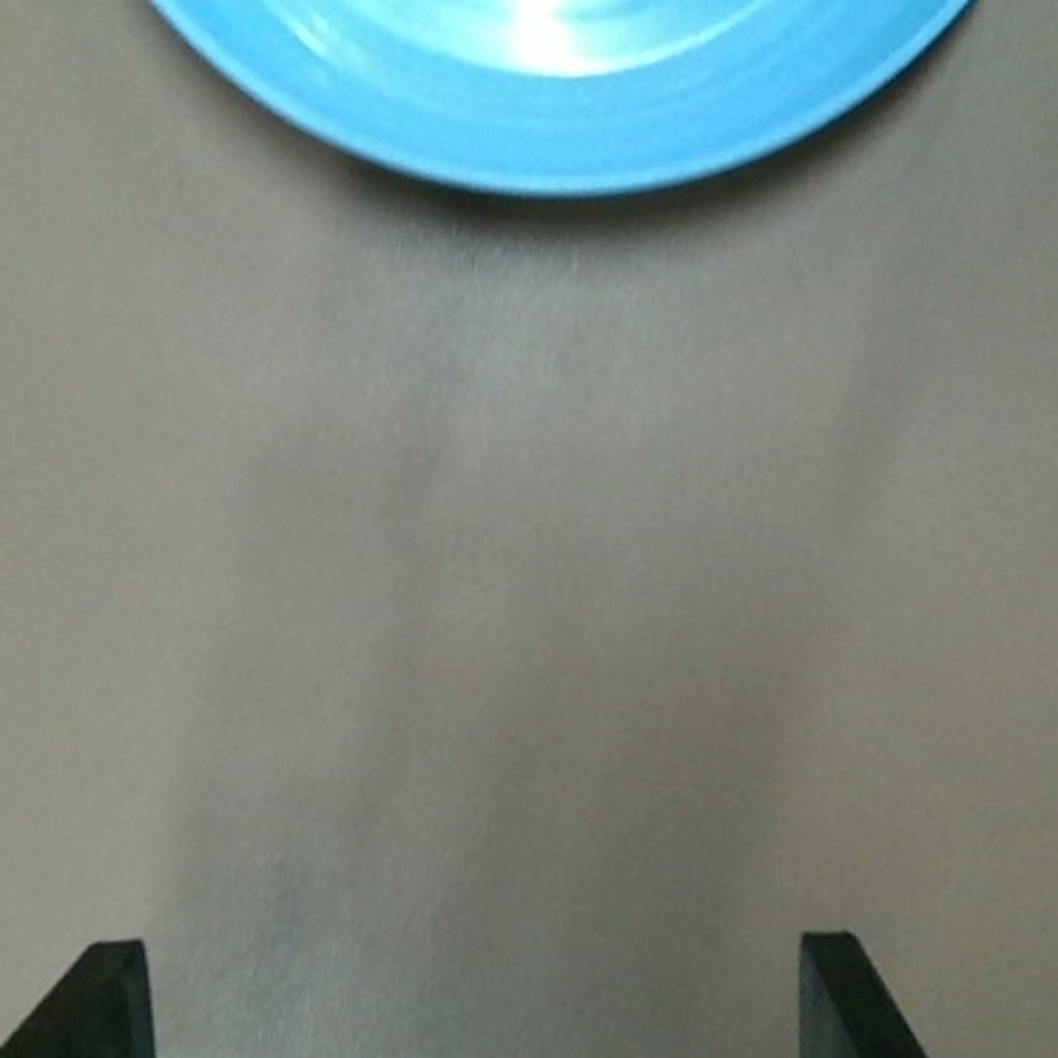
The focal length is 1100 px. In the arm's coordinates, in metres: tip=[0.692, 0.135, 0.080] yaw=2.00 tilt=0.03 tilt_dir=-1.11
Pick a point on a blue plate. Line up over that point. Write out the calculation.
Blue plate: pixel (496, 27)
Spot straight below the gripper: (508, 772)
Gap right in the picture ≈ 0.000 m
Gap up in the picture ≈ 0.158 m
Picture right, in the arm's axes = (cos(yaw), sin(yaw)) = (cos(2.00), sin(2.00)) = (-0.416, 0.909)
Picture up, in the arm's axes = (-sin(yaw), cos(yaw)) = (-0.909, -0.416)
Move = gap right × picture right + gap up × picture up = 0.000 × (-0.416, 0.909) + 0.158 × (-0.909, -0.416) = (-0.144, -0.066) m
Goal = tip + move = (0.692, 0.135) + (-0.144, -0.066) = (0.548, 0.069) m
Distance to move = √((-0.144)² + (-0.066)²) = 0.158 m
Already lined up (within 0.02 m)? 0.158 ≥ 0.02, so no
